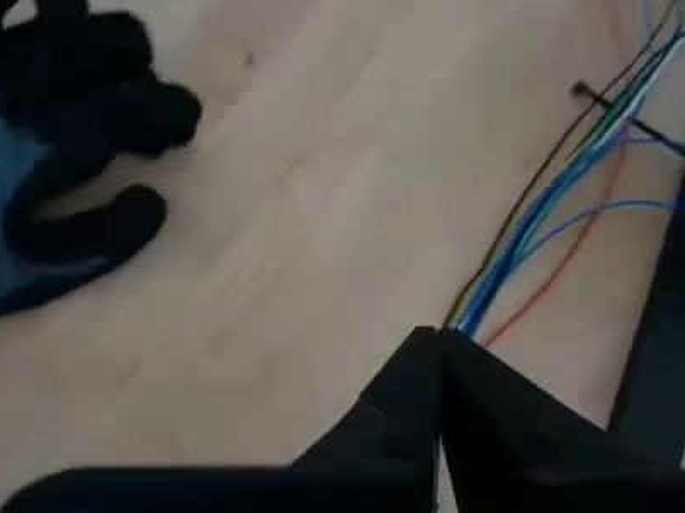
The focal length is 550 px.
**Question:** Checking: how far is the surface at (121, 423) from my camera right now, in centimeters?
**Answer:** 25.9 centimeters

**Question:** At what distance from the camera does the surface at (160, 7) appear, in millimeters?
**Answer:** 299 millimeters

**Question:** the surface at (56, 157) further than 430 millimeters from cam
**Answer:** No

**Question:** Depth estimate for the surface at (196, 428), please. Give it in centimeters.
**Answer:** 26.6 centimeters

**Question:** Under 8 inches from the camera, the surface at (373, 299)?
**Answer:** No

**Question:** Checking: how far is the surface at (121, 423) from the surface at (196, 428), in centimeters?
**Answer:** 3.3 centimeters

